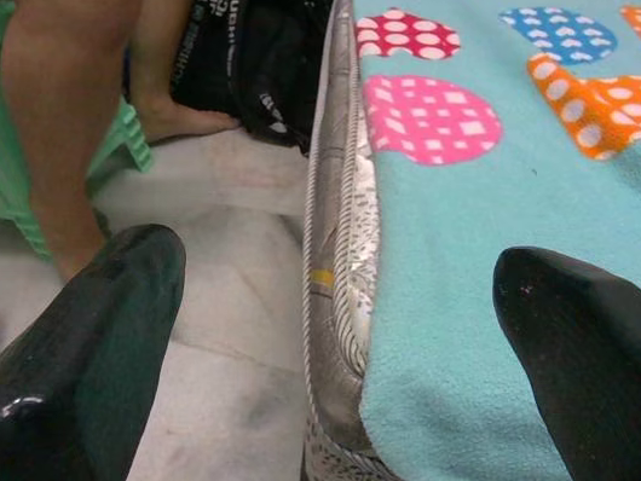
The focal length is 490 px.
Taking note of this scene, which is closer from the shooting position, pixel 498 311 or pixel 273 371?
pixel 498 311

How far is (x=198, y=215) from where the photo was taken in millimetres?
917

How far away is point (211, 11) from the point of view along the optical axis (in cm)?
98.8

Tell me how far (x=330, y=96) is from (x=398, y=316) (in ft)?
0.952

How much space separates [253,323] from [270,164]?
380 millimetres

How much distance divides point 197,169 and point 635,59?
0.772m

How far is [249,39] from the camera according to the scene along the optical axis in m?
1.007

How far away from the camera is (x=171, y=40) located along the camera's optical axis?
873 mm

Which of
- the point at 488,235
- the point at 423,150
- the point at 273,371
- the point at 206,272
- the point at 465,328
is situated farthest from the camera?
the point at 206,272

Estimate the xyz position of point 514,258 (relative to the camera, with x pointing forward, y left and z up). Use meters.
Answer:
(0.098, -0.038, -0.003)

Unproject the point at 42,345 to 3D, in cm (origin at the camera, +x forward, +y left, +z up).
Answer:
(6.1, 3.5, -1.3)

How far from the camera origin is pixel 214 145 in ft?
3.490

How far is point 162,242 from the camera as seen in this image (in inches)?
3.60

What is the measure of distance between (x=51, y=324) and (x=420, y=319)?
0.230 m

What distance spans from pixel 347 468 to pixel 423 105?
29.3 centimetres

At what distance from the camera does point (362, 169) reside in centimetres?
37.9

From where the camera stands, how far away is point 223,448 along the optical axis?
64.4cm

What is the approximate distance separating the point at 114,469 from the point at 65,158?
0.612 meters

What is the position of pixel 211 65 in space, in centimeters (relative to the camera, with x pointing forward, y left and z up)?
(102.9, 23.4, 37.2)

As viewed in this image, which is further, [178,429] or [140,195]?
[140,195]

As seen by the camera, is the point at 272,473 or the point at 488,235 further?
the point at 272,473

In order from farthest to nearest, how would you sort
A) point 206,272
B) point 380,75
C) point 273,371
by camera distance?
point 206,272 > point 273,371 > point 380,75

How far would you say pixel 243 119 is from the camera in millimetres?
1049
